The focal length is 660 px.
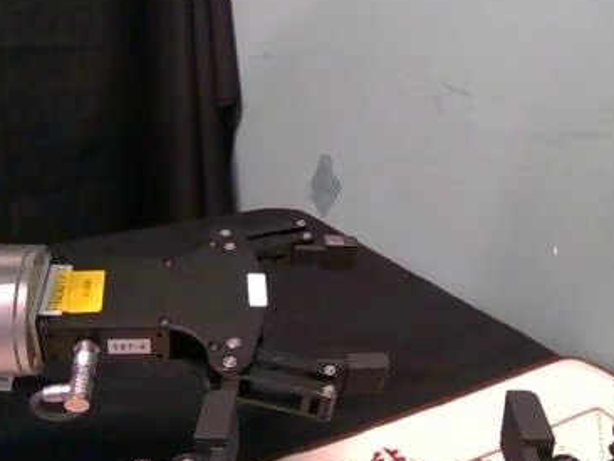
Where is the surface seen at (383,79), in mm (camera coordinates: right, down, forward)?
(73, -145, 625)

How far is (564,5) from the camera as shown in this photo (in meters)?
0.449

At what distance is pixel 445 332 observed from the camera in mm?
509

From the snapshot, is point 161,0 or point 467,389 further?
point 161,0

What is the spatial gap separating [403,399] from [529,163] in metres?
0.205

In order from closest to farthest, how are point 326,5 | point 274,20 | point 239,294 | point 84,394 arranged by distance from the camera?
point 84,394, point 239,294, point 326,5, point 274,20

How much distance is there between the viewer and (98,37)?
813 millimetres

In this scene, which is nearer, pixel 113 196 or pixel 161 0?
pixel 161 0

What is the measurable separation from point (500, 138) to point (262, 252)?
0.276 m

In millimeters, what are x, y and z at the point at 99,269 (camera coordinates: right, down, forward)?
(-92, 17, 300)

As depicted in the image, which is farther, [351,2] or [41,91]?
[41,91]

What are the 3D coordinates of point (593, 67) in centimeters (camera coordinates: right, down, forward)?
(19.8, -11.2, 43.9)

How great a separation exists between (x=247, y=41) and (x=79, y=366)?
0.635m

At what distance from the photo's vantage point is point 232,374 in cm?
26.6

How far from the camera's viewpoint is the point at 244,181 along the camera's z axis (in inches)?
36.20

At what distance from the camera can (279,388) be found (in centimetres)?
27.2

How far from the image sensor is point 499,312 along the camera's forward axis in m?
0.552

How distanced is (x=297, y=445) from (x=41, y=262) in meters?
0.189

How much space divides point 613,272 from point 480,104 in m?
0.169

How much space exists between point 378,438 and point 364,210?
32.6 cm

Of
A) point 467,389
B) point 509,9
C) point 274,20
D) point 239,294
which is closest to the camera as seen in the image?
point 239,294

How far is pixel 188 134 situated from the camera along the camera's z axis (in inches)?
33.39

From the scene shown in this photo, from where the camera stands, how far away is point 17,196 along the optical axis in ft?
2.649
